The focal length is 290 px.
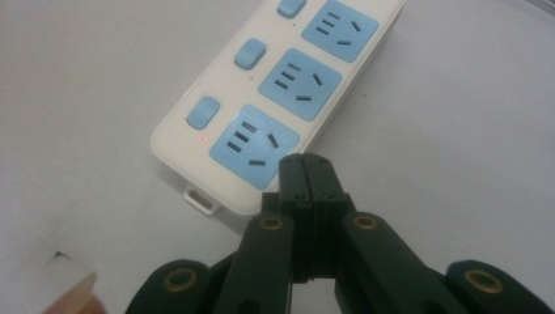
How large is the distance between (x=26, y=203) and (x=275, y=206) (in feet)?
0.54

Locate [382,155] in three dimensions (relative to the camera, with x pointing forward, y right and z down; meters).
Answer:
(0.171, 0.064, -0.001)

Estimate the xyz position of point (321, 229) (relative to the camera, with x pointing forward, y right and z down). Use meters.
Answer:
(0.079, 0.012, 0.020)

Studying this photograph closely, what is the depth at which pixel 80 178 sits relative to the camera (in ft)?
0.55

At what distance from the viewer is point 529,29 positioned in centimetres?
19.6

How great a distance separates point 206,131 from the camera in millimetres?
145

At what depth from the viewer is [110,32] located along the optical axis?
0.647 feet

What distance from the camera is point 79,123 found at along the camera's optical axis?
7.00 inches

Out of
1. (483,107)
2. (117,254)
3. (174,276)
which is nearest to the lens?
(174,276)

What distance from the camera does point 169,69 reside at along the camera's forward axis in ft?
0.62

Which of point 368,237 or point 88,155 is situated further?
point 88,155

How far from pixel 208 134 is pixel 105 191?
0.08 meters

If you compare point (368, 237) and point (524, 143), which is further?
point (524, 143)

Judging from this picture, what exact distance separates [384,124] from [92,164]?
0.18m

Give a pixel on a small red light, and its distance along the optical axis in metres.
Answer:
(203, 138), 0.144 metres

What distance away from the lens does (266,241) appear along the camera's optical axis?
0.213 ft

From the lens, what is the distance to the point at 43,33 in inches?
7.75

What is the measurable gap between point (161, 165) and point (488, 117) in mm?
205
